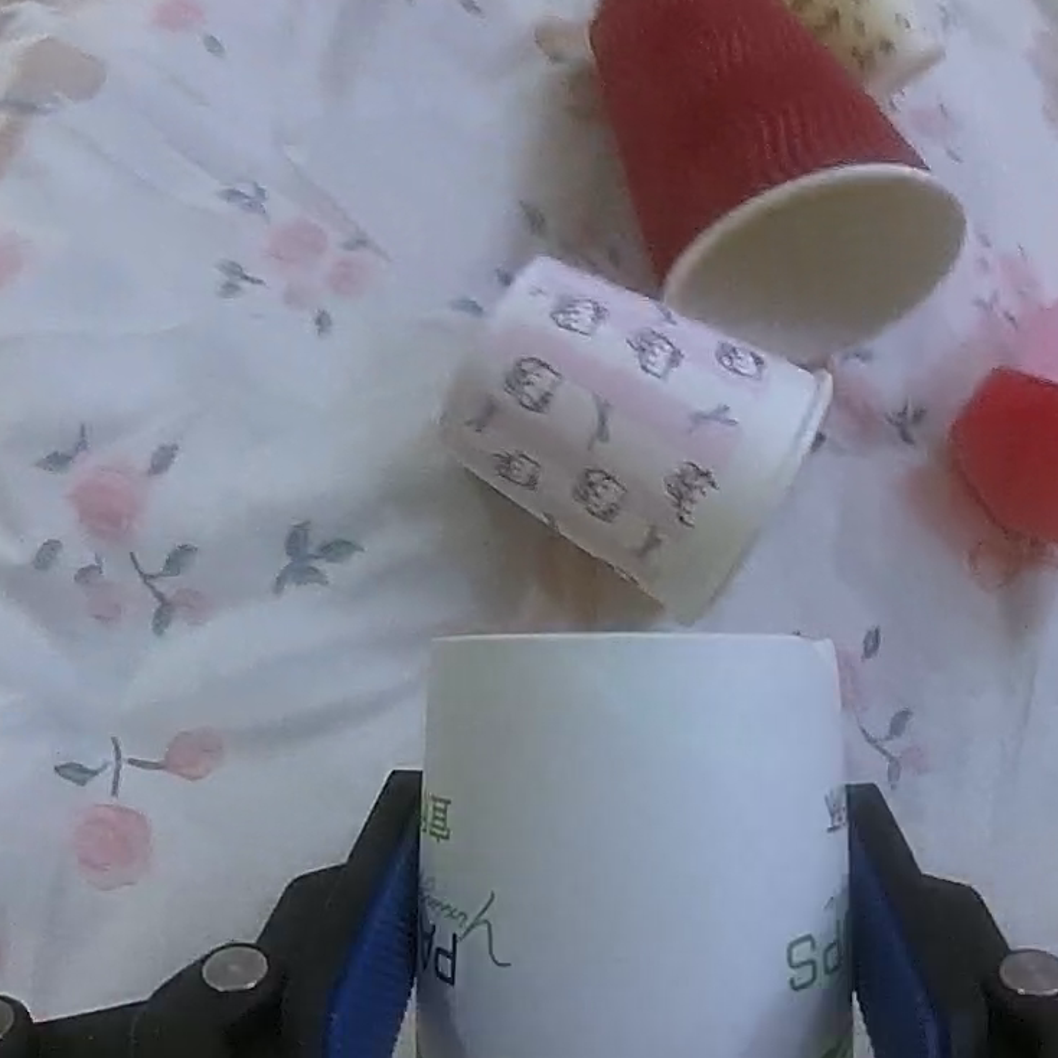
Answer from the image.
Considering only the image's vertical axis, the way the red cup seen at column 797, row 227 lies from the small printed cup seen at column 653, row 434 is up.
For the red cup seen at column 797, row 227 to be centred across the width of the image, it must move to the left.
